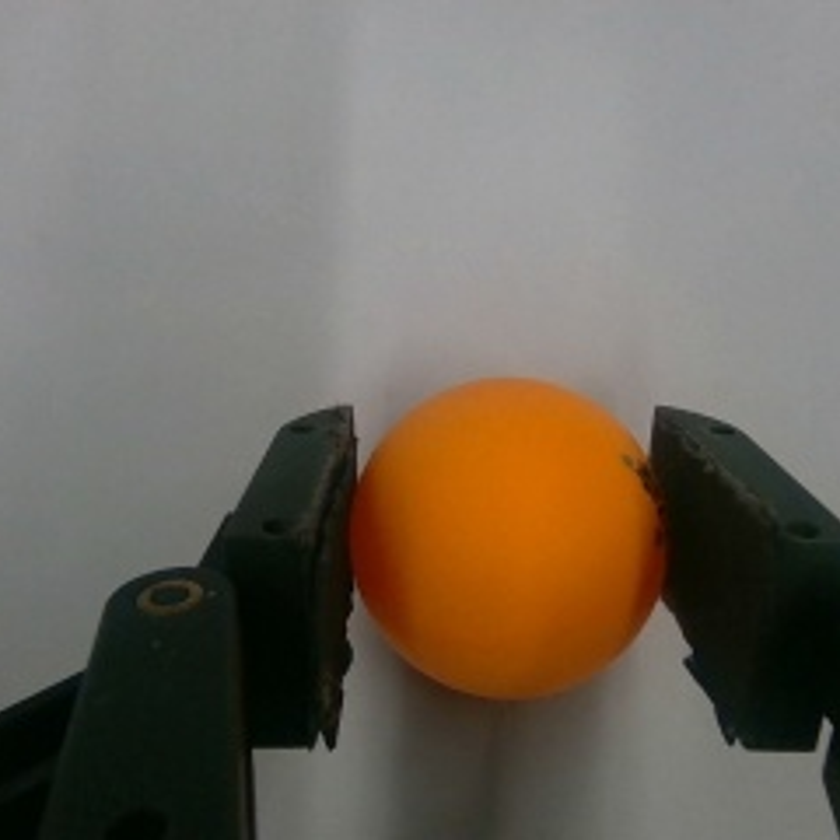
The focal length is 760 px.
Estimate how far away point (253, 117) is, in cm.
12.9
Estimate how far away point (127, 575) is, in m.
0.123
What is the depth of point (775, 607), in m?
0.065
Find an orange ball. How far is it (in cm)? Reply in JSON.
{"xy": [505, 537], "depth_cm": 7.3}
